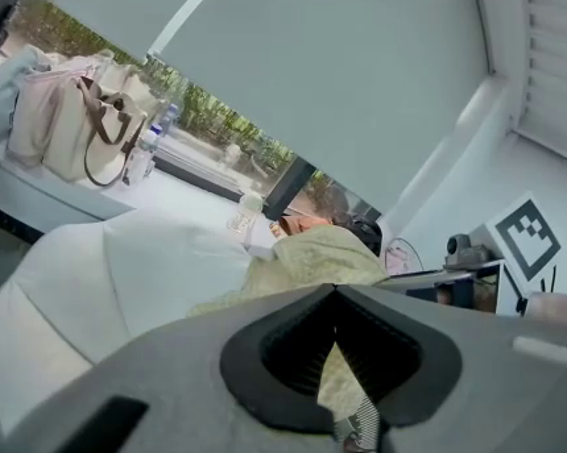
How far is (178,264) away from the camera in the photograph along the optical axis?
1.956ft

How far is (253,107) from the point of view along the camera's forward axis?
689 millimetres

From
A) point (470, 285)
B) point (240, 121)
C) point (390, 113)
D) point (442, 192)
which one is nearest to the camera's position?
point (470, 285)

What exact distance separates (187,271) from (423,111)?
153.5 cm

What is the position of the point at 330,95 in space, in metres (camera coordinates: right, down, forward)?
(0.186, -0.577, 0.736)

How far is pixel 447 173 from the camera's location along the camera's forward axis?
119.1 centimetres

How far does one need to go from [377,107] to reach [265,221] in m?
0.879

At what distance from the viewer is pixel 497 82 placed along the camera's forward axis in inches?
32.35

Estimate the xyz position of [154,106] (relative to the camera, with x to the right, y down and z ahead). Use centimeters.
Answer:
(-66.3, -54.5, 82.1)

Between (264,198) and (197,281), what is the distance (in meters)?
0.680

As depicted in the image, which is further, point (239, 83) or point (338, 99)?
point (338, 99)

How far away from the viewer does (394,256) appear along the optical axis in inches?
52.40

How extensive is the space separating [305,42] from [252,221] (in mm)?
760

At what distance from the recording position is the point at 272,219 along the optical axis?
3.814 feet

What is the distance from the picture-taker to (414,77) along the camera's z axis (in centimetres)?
76.3

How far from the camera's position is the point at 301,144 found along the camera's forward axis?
85.9 cm

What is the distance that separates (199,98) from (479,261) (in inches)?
49.33

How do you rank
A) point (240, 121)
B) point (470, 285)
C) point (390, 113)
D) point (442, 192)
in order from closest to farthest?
point (470, 285)
point (390, 113)
point (240, 121)
point (442, 192)

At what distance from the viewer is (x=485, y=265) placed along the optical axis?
4.14 inches

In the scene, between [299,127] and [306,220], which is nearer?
[299,127]

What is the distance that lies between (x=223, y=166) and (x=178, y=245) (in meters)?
0.730

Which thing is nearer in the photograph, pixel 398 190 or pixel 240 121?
pixel 240 121

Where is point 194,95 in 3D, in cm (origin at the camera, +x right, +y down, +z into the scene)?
(-50.9, -66.3, 91.1)
